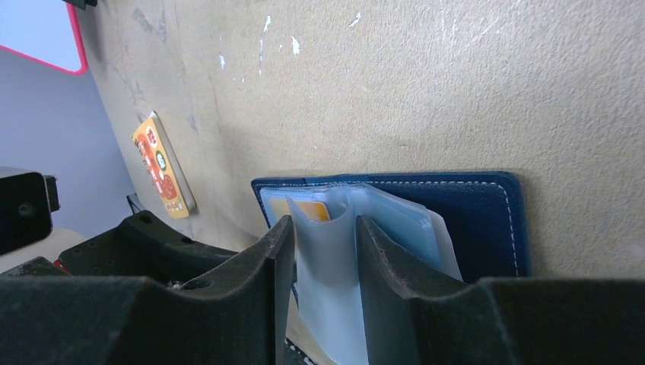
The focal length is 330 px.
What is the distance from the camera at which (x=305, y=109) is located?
0.157 metres

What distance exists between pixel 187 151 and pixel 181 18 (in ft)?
0.387

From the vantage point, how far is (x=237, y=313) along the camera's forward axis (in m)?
0.055

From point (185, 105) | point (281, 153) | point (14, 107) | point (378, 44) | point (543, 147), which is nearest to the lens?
point (543, 147)

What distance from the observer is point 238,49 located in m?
0.180

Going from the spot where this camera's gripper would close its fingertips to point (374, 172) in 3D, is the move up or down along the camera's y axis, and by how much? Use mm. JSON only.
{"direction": "up", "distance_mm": 22}

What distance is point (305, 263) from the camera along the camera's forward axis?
154 mm

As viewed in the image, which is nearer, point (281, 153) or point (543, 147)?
point (543, 147)

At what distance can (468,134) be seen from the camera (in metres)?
0.104

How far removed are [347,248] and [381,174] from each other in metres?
0.037

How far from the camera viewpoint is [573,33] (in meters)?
0.076

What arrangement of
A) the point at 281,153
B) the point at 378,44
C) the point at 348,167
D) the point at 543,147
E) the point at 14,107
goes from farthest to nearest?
the point at 14,107 → the point at 281,153 → the point at 348,167 → the point at 378,44 → the point at 543,147

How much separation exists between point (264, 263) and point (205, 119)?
186 millimetres

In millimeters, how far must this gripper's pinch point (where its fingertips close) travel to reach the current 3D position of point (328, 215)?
5

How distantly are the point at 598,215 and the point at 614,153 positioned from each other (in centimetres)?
1.7

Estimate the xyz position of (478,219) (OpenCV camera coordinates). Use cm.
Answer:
(4.9, 1.0, 10.7)

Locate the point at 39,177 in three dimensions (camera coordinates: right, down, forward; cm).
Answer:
(-16.8, -0.6, 19.0)

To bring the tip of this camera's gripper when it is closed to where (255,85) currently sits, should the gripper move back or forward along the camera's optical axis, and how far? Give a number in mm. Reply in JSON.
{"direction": "forward", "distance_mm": 31}

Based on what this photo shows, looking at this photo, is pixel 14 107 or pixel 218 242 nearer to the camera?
pixel 218 242

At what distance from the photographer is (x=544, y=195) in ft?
0.307

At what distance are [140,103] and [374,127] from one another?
32.1 centimetres

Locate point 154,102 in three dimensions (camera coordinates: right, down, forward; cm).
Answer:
(-16.7, -8.2, 31.4)

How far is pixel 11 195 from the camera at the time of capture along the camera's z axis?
174 millimetres

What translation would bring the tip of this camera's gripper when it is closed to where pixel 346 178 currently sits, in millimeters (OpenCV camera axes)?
(10, -20, 1)

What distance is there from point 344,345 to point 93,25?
1.441 feet

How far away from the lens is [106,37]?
14.10 inches

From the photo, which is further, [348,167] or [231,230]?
[231,230]
